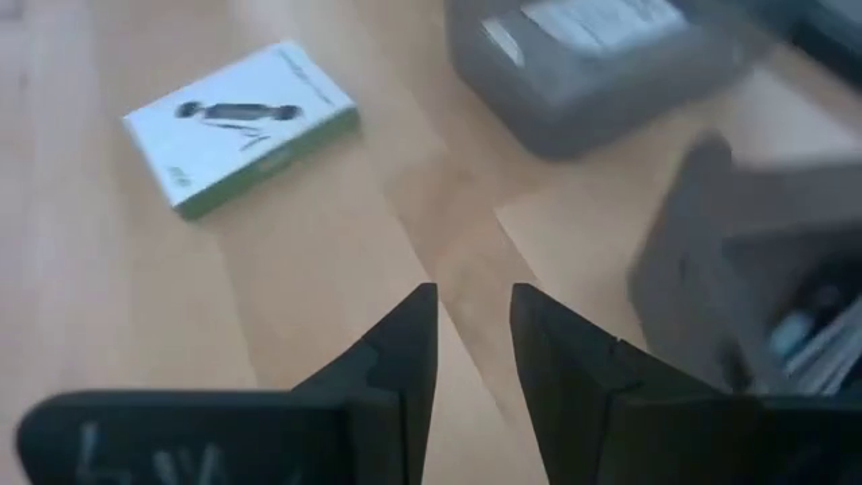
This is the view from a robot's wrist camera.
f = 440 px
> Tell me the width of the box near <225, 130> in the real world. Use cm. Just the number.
11.4
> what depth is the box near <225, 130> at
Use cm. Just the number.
25.3
